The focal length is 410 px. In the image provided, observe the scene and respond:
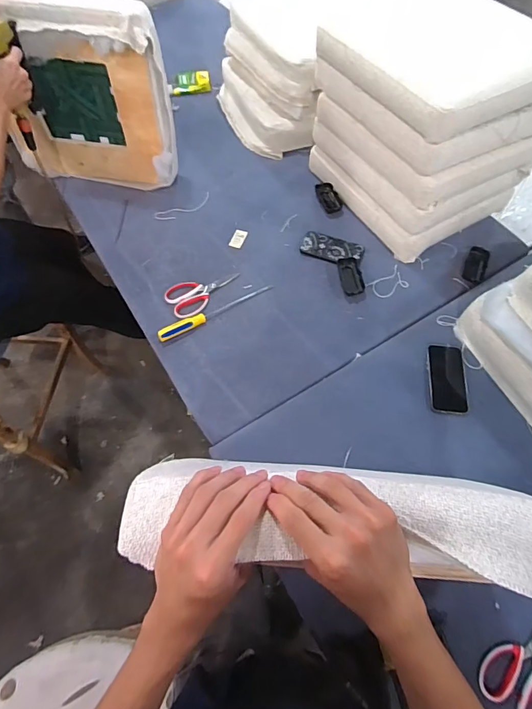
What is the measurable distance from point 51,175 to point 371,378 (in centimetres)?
109.0

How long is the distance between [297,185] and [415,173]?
0.424 metres

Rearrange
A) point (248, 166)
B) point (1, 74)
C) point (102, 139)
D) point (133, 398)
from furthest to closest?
point (133, 398), point (248, 166), point (102, 139), point (1, 74)

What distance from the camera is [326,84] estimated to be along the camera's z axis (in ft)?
3.373

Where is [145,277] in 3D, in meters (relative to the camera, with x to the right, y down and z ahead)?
(-0.301, -0.194, 1.037)

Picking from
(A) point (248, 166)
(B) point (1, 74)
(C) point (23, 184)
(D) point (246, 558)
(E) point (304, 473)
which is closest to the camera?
(D) point (246, 558)

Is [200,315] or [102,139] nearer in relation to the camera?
[200,315]

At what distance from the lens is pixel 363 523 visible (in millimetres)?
319

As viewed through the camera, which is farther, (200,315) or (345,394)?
(200,315)

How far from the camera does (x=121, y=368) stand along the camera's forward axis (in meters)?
1.789

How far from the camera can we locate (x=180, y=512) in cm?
36.5

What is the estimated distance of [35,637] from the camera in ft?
4.403

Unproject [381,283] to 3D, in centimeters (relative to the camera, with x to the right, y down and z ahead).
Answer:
(30.2, -18.4, 104.1)

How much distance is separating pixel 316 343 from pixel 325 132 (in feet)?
2.056

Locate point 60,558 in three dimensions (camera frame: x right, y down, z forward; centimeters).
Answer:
(-71.1, 70.8, 146.1)

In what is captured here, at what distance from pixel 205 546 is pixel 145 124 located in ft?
3.570

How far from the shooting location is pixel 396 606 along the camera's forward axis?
331mm

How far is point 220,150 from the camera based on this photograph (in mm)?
1313

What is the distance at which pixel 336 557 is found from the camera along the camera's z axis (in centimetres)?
30.1

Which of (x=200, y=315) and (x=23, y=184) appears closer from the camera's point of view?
(x=200, y=315)

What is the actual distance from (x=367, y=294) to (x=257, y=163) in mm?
597

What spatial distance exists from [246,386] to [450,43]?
0.958 meters

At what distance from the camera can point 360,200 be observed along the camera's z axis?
111.6cm
